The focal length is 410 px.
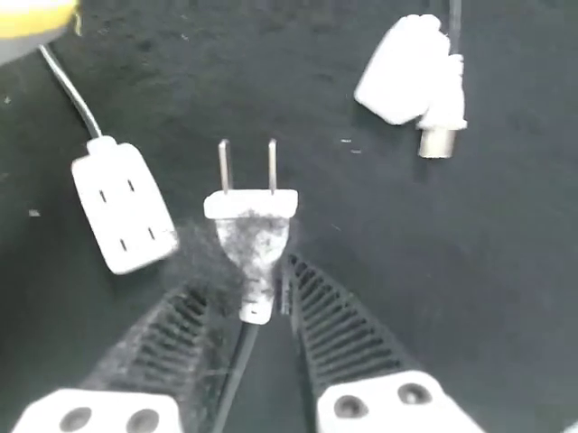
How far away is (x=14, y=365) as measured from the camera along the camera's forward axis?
177 millimetres

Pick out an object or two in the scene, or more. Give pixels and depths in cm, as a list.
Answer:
- two-prong plug [250, 212]: 11.6 cm

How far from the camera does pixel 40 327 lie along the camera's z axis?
180 millimetres

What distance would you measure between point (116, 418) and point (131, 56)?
0.168 metres

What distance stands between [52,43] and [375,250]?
0.183 m

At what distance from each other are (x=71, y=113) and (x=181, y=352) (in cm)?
14.2

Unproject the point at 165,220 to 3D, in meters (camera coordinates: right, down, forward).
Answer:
(-0.051, 0.004, 0.177)

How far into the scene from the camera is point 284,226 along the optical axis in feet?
0.378

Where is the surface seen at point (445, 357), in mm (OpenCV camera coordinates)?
(90, 82, 230)

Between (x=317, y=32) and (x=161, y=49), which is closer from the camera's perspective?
(x=161, y=49)

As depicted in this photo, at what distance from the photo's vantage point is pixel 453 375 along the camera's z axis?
0.231 metres

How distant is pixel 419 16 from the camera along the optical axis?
21.4 centimetres

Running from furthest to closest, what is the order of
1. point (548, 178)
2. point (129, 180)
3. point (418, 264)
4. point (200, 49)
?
1. point (548, 178)
2. point (418, 264)
3. point (200, 49)
4. point (129, 180)

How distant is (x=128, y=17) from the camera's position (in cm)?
19.0

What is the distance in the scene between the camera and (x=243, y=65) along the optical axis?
0.668ft

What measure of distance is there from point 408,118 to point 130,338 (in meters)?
0.176

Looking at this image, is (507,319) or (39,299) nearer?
(39,299)

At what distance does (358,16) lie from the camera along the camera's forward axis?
0.721 ft
